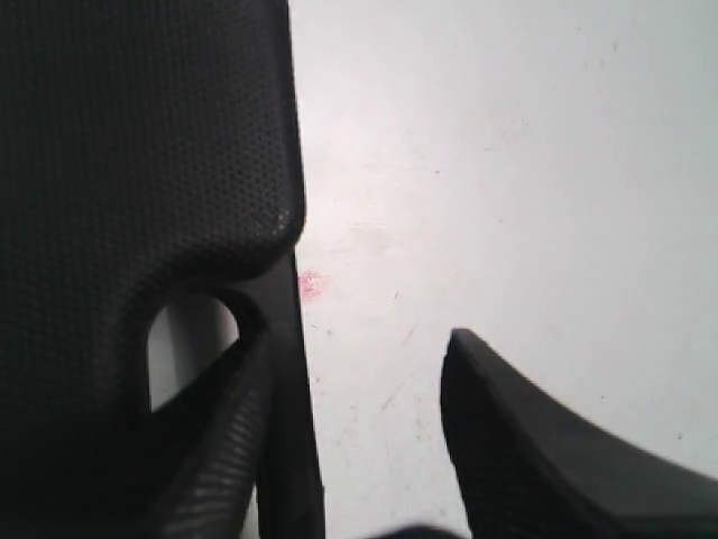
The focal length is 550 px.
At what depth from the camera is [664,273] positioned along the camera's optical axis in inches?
9.96

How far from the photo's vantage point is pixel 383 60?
198mm

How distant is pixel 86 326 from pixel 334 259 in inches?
3.57

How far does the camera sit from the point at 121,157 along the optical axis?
110mm

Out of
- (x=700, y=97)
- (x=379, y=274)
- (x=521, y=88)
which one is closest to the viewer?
(x=379, y=274)

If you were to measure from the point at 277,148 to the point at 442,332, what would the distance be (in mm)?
103

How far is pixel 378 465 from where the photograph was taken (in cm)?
18.4

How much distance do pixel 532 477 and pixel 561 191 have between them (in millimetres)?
178

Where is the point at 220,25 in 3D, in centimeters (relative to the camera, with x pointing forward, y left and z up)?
(12.2, 3.0, 4.8)

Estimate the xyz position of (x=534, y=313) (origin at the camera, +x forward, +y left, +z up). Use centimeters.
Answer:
(21.8, -7.0, -2.7)

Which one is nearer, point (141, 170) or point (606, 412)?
point (141, 170)

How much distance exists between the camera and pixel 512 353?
0.696 feet

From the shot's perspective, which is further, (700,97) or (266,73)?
(700,97)

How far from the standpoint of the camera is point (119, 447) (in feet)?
0.231

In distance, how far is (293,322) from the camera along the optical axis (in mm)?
141

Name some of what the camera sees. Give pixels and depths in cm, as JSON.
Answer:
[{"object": "case", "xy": [135, 145], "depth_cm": 11.2}]

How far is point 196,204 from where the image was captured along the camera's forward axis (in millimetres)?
116
